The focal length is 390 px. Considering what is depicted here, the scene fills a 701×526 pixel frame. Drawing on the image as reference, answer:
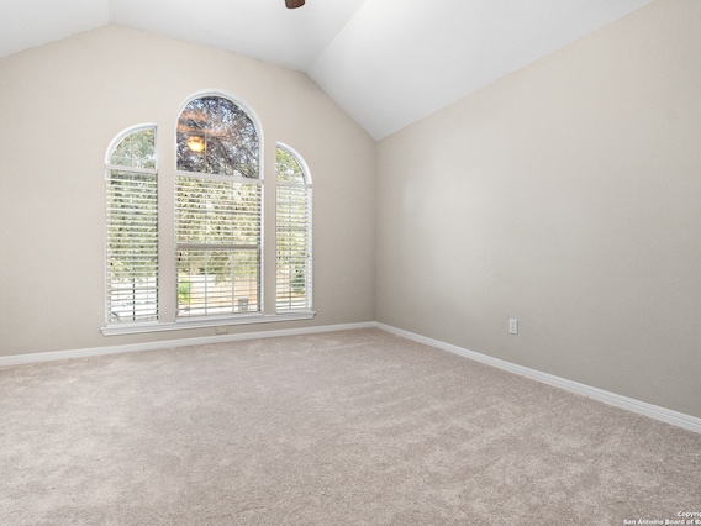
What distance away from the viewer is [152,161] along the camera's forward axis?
398 centimetres

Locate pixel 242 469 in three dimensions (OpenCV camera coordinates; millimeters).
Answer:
(-502, 956, 1762)

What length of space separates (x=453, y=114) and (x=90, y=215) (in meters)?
3.71

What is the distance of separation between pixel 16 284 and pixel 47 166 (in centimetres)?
111

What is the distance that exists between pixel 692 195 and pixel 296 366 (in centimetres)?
301

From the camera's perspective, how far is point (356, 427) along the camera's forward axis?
2.23 metres

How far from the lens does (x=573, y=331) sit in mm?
2921

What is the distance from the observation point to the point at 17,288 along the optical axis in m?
3.35

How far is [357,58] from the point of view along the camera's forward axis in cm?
411

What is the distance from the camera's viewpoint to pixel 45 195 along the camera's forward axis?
3421mm

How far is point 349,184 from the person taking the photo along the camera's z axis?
16.6 ft

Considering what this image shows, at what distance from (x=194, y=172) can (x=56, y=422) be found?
110 inches

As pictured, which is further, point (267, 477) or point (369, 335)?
point (369, 335)

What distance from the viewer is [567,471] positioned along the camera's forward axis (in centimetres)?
181

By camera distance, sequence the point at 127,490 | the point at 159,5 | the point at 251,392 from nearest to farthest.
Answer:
the point at 127,490 < the point at 251,392 < the point at 159,5

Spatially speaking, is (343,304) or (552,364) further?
(343,304)

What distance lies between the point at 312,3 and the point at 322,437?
3.58 metres

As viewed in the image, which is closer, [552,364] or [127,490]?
[127,490]

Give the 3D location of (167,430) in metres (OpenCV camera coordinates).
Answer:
(-1.05, 0.95, 2.15)

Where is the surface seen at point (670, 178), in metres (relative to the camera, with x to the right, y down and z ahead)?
(1.91, -0.51, 2.39)

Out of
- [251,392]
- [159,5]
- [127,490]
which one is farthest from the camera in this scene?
[159,5]

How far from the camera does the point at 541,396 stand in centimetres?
278

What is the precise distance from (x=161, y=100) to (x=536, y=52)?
11.6 ft
